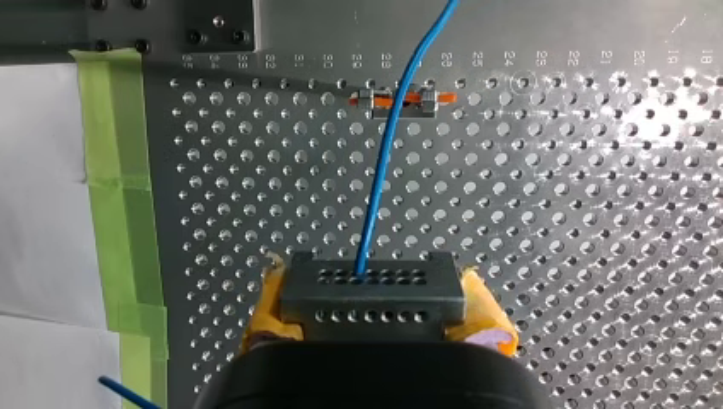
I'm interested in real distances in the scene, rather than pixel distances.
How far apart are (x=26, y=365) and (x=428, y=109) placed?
0.431m

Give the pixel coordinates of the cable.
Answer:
(370,208)

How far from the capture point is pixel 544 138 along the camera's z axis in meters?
0.343

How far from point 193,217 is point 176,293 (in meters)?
0.065

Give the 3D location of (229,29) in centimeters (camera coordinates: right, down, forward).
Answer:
(-9.1, -12.8, 34.8)

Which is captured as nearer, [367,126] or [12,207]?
[367,126]

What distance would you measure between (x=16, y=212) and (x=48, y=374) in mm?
142

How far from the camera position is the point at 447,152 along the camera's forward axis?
35.3 centimetres

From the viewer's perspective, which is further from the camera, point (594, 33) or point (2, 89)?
point (2, 89)

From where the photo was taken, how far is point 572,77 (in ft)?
1.092

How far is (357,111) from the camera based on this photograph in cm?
35.4

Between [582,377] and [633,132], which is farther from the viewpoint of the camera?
[582,377]

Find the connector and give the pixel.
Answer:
[372, 288]

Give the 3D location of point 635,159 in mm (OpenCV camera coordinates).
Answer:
(179, -39, 339)

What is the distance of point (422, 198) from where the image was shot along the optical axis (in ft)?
1.188

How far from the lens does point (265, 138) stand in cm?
36.7

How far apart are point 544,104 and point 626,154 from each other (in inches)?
2.48

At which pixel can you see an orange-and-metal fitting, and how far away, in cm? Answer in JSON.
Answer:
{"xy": [427, 101], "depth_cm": 19.2}

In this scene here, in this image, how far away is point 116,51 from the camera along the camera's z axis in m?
0.364

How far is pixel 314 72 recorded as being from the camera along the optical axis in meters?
0.352
